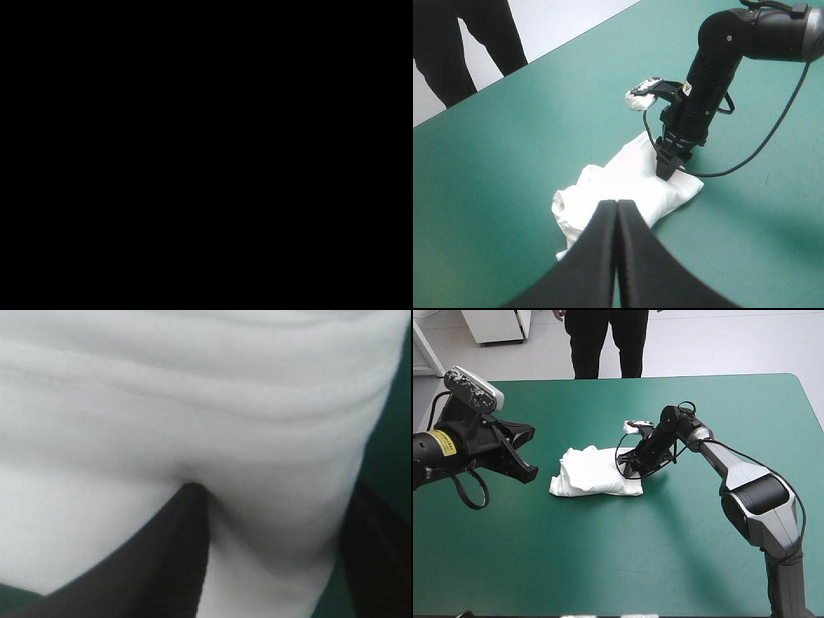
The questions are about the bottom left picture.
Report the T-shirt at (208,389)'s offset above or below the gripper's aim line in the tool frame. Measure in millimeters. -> Up 39 millimeters.
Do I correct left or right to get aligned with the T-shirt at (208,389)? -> Left.
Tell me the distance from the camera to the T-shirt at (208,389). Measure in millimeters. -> 108 millimeters.
